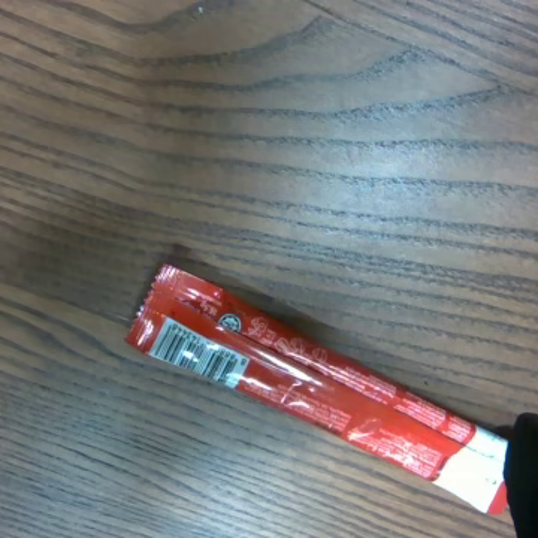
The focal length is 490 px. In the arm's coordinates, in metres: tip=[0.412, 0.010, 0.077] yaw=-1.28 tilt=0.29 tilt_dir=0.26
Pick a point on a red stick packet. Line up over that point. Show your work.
Red stick packet: at (177, 335)
Spot straight below the gripper: (236, 333)
Offset right in the picture ~ -0.020 m
Offset up in the picture ~ -0.001 m
Picture right, in the arm's axes = (cos(yaw), sin(yaw)) = (cos(-1.28), sin(-1.28)) = (0.287, -0.958)
Picture up, in the arm's axes = (-sin(yaw), cos(yaw)) = (0.958, 0.287)
Move = offset right * picture right + offset up * picture up = -0.020 * (0.287, -0.958) + (-0.001) * (0.958, 0.287) = (-0.007, 0.019) m
Target = tip + move = (0.412, 0.010) + (-0.007, 0.019) = (0.405, 0.029) m
Length of the move = sqrt((-0.007)**2 + 0.019**2) = 0.02025 m
Lined up before the move (within 0.02 m)? 0.02025 >= 0.02, so no
